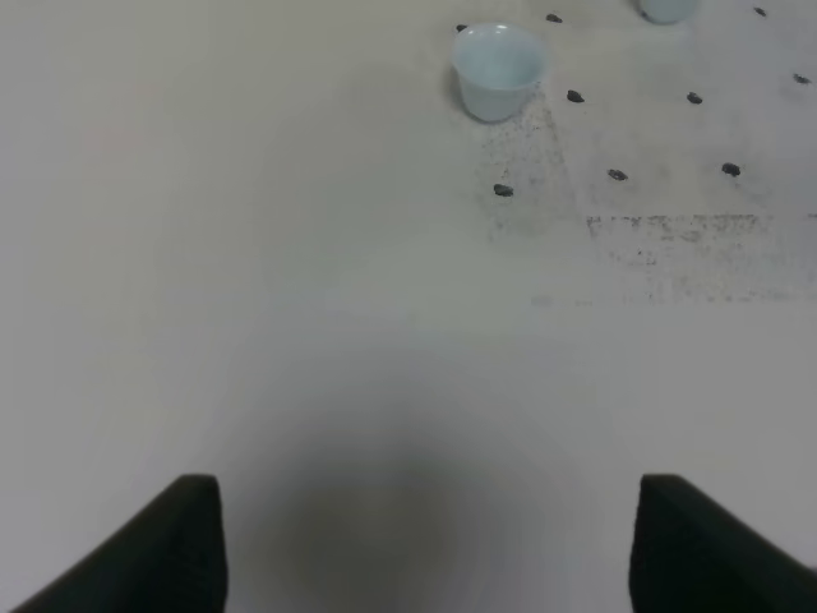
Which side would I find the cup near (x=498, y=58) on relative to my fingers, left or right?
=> right
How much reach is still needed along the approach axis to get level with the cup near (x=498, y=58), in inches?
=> 15 inches
